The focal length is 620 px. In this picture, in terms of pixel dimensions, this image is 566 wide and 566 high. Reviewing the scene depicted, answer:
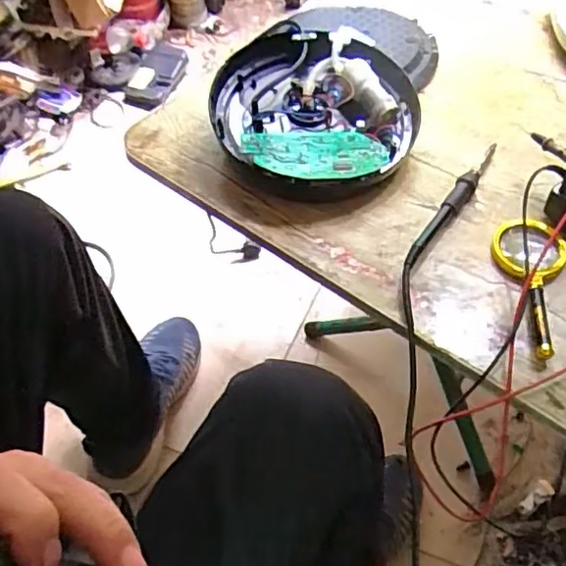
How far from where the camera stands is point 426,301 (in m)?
0.550

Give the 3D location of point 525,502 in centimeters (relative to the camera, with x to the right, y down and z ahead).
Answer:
(36.5, 32.9, 89.5)

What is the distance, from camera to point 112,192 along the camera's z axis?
136.3 cm

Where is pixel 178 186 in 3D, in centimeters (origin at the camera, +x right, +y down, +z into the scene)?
(-10.9, -10.2, 66.3)

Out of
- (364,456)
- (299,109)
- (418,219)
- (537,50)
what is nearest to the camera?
(364,456)

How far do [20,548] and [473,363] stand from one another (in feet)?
1.198

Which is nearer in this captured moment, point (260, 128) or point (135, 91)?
point (260, 128)

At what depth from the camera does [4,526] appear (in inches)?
9.96

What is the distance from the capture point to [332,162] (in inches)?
23.90

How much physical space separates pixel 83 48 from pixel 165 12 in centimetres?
21.5

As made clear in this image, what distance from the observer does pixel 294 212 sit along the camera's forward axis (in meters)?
0.633

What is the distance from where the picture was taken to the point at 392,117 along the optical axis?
0.640 meters

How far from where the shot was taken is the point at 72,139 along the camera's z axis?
1441 millimetres

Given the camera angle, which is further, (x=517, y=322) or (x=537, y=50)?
(x=537, y=50)

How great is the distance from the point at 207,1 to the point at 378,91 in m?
1.205

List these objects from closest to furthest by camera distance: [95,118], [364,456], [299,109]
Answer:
[364,456], [299,109], [95,118]

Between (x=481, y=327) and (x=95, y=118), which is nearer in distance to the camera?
(x=481, y=327)

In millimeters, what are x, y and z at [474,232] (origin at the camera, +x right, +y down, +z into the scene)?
(191, -50, 597)

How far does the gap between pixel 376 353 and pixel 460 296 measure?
0.488 meters

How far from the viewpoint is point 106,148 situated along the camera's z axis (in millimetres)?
1406

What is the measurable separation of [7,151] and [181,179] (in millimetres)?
889

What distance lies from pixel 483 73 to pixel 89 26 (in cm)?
92.3

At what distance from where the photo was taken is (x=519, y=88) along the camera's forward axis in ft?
2.420
